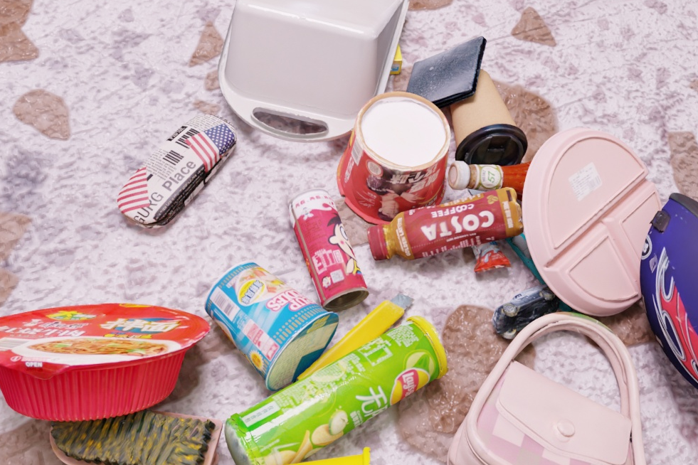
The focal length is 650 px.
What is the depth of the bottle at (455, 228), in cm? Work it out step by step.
Edge pixels: (369, 245), (521, 209)
Actual size across the line of sight ~ 18.0 cm
Size in the image = sqrt((521 - 369)**2 + (245 - 209)**2) = 156 px
Depth = focal length * actual size / size in the image = 650 * 18.0 / 156 = 75.0 cm
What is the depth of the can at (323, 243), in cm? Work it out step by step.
Edge pixels: (304, 192), (348, 308)
Actual size across the line of sight ~ 13.9 cm
Size in the image = sqrt((348 - 304)**2 + (308 - 192)**2) = 124 px
Depth = focal length * actual size / size in the image = 650 * 13.9 / 124 = 72.9 cm
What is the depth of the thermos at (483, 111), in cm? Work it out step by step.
Edge pixels: (482, 69), (482, 164)
Actual size across the line of sight ~ 12.1 cm
Size in the image = 164 - 69 = 95 px
Depth = focal length * actual size / size in the image = 650 * 12.1 / 95 = 82.8 cm
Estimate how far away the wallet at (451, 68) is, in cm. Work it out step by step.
Edge pixels: (406, 90), (482, 58)
Actual size across the line of sight ~ 10.7 cm
Size in the image = sqrt((482 - 406)**2 + (90 - 58)**2) = 82 px
Depth = focal length * actual size / size in the image = 650 * 10.7 / 82 = 84.8 cm
